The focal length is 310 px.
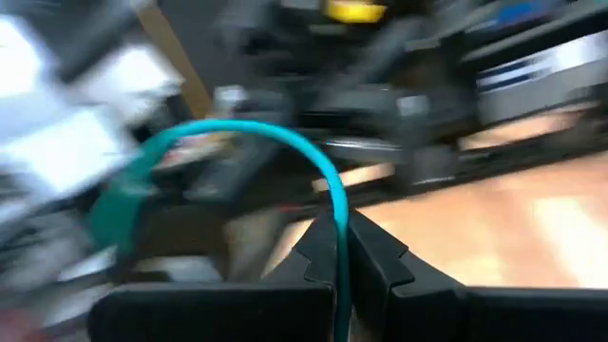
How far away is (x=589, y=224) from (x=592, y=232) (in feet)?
0.047

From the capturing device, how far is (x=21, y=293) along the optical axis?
8.266ft

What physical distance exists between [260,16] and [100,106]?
159.27 inches

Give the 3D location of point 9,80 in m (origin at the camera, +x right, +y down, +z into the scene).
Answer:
(-3.019, -0.951, 3.090)

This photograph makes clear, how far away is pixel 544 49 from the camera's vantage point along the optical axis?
2.429 feet

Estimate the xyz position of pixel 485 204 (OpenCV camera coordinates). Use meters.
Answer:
(0.289, 0.049, 0.492)

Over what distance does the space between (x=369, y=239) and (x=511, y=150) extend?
586 mm

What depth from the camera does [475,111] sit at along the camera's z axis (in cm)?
49.9

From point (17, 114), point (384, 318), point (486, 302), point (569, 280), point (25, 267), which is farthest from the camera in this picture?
point (17, 114)

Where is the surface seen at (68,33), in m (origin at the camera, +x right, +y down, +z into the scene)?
(-2.451, -1.445, 3.131)

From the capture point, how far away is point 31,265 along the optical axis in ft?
8.840

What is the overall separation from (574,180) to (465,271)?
0.223 metres

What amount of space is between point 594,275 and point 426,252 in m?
0.189

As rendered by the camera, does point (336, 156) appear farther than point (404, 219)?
No

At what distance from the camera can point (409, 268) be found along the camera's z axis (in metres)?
0.064

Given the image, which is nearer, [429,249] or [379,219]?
[429,249]

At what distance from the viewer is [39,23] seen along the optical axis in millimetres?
3068

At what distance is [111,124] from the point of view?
351.4cm

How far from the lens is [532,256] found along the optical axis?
1.234 feet

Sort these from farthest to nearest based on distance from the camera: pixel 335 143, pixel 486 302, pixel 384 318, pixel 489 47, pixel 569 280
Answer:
pixel 489 47, pixel 569 280, pixel 335 143, pixel 384 318, pixel 486 302

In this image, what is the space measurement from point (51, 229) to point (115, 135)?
121.2cm

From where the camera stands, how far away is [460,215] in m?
0.499

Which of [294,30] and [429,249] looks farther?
[429,249]
